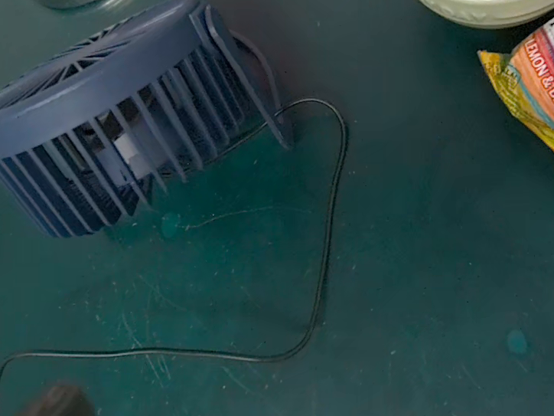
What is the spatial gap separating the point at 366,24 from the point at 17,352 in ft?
0.97

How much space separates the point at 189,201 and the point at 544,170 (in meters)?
0.21

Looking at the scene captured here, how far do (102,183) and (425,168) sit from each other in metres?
0.17

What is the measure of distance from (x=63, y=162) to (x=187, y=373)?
13.3cm

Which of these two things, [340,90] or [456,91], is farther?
[340,90]

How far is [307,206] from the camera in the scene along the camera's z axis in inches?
12.20

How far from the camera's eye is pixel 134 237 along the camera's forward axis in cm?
34.8

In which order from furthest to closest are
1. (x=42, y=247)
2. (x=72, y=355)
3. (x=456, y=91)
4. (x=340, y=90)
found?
(x=42, y=247)
(x=72, y=355)
(x=340, y=90)
(x=456, y=91)

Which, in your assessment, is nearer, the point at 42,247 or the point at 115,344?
the point at 115,344

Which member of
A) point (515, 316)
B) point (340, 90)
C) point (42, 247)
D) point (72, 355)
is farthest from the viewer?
point (42, 247)

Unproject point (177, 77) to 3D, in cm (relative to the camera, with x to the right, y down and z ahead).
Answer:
(-4.6, -5.9, 24.7)

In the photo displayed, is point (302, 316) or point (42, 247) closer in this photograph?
point (302, 316)

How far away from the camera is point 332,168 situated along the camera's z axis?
12.19 inches

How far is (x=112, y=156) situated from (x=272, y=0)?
0.17 metres

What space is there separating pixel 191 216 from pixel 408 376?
0.16 meters

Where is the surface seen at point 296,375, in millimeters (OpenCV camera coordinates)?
(13, 81, 292)

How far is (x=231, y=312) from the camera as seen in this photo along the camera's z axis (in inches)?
12.32

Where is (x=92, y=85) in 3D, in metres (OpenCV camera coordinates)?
(-0.079, -0.051, 0.228)

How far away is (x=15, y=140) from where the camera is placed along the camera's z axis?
237mm

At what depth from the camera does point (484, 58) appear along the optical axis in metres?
0.24

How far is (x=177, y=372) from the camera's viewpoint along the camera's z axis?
31.7 centimetres

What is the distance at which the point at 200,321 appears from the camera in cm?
31.9

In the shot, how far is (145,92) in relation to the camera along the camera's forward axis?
0.25 m
